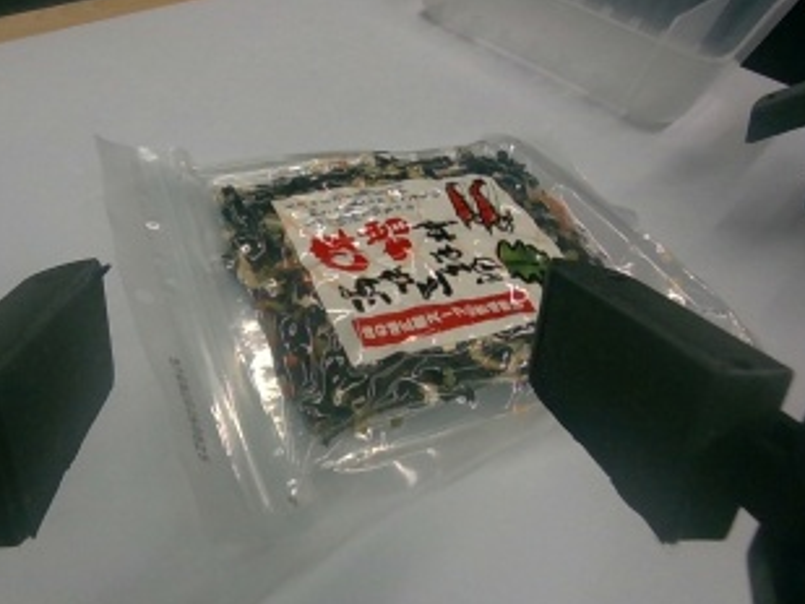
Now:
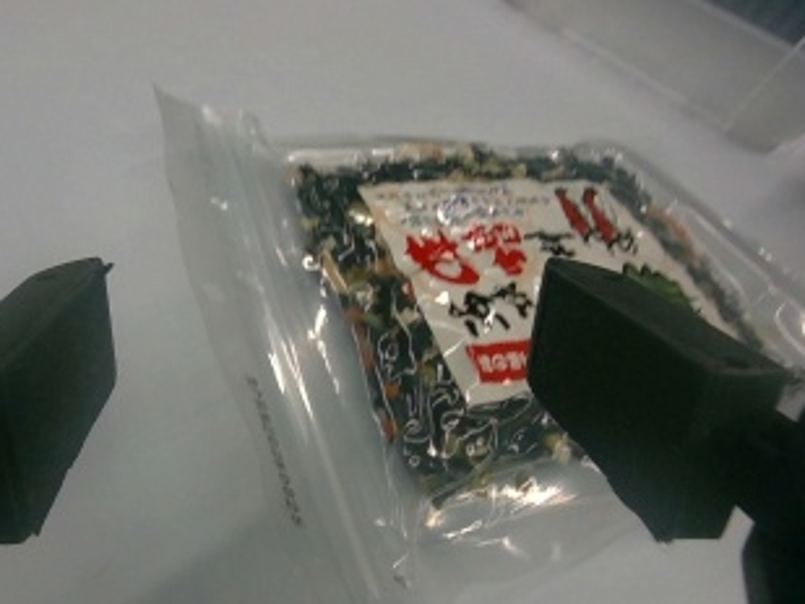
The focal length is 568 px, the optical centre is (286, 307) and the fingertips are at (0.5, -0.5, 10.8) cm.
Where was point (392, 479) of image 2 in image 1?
[288, 426]
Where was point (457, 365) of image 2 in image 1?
[344, 336]
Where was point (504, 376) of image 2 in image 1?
[384, 341]
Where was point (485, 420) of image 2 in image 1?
[363, 375]
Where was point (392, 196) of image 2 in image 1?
[299, 205]
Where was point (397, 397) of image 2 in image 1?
[295, 364]
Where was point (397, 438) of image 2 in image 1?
[294, 396]
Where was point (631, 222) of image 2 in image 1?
[512, 206]
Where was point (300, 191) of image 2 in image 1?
[223, 208]
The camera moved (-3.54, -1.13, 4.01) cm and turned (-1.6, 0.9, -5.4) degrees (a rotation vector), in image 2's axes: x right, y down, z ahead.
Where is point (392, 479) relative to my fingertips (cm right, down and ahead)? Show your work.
In image 1: (288, 426)
Lens distortion: small
Corrected for the turn = (288, 426) rotated by (1.6, -0.9, 5.4) degrees = (269, 409)
Disparity in x = 269 - 392 = -123 px
Pixels from centre = 269 - 286 = -17 px
Depth = (focal length * move right - pixels from centre * move ahead) / disparity = (568 * (-3.54) - (-17) * 4.01) / (-123) = (-2010.72 - (-68.17)) / (-123) = -1942.55 / (-123) = 15.8 cm
Right of the camera = (x - centre x) * depth / focal length = (392 - 286) * 15.8 / 568 = 2.9 cm
Down from the camera = (y - centre y) * depth / focal length = (479 - 307) * 15.8 / 568 = 4.8 cm
From the fingertips = (right, down, depth) - fingertips = (2.9, 4.8, 15.8) - (0.5, -0.5, 10.8) = (2.4, 5.3, 5.0) cm
Between the fingers? no
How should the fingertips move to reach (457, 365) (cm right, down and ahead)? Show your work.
In image 1: (344, 336)
Lens distortion: small
Corrected for the turn = (344, 336) rotated by (1.6, -0.9, 5.4) degrees = (333, 325)
Disparity in x = 333 - 457 = -124 px
Pixels from centre = 333 - 286 = 47 px
Depth = (focal length * move right - pixels from centre * move ahead) / disparity = (568 * (-3.54) - 47 * 4.01) / (-124) = (-2010.72 - 188.47) / (-124) = -2199.19 / (-124) = 17.7 cm
Right of the camera = (x - centre x) * depth / focal length = (457 - 286) * 17.7 / 568 = 5.3 cm
Down from the camera = (y - centre y) * depth / focal length = (365 - 307) * 17.7 / 568 = 1.8 cm
From the fingertips = (right, down, depth) - fingertips = (5.3, 1.8, 17.7) - (0.5, -0.5, 10.8) = (4.8, 2.3, 6.9) cm
Between the fingers? no
